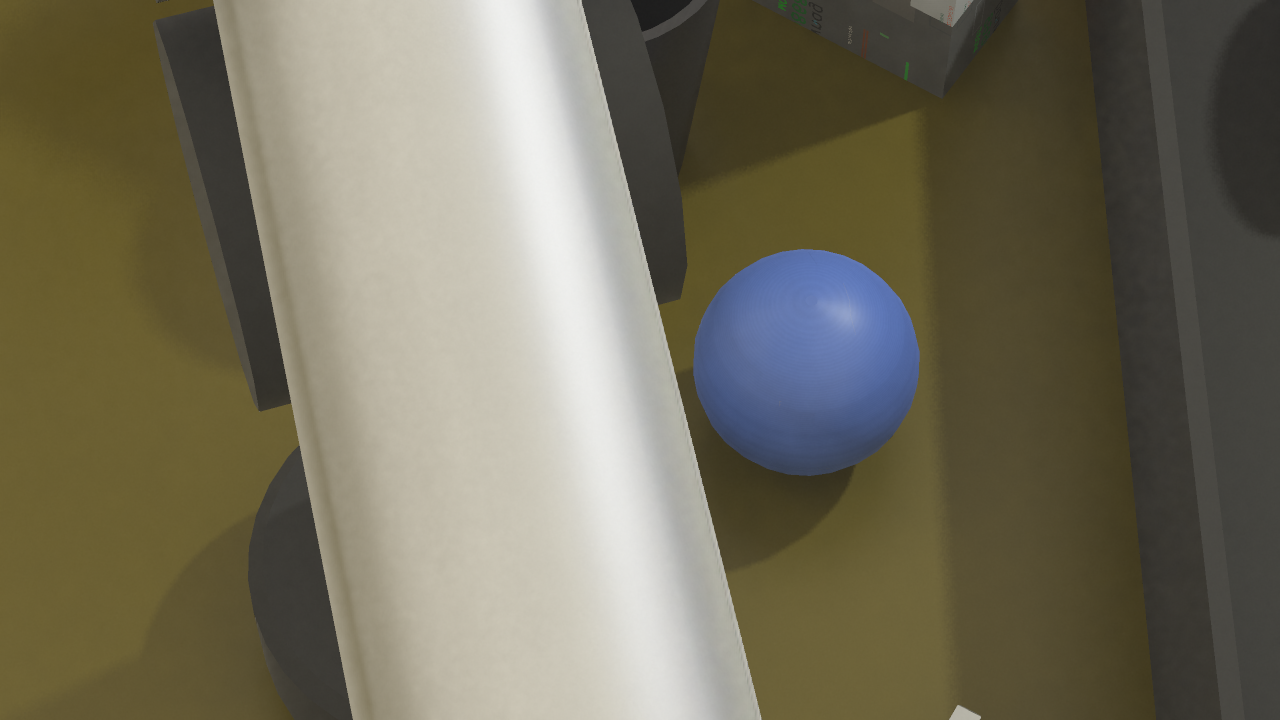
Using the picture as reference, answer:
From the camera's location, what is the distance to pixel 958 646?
0.73m

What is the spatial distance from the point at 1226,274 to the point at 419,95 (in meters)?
0.38

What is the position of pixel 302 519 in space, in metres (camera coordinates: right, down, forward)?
(-0.081, 0.038, 0.711)

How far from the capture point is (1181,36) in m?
0.83

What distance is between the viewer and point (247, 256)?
0.53 m

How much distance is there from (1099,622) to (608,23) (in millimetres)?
260

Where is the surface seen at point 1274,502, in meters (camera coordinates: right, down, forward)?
(0.161, 0.036, 0.750)

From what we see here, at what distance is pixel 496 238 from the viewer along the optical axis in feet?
1.46

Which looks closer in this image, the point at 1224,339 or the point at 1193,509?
the point at 1193,509

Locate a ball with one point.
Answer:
(806,362)

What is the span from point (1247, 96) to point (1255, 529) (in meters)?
0.14

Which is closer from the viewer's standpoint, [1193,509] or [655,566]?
[655,566]

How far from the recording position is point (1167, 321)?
706 millimetres

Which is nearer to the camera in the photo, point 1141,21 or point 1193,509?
point 1193,509

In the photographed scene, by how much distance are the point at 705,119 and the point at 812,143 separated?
0.03 meters

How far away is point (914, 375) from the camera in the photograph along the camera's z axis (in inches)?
28.84

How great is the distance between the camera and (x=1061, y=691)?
725 mm

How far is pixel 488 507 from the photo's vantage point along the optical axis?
0.43 meters
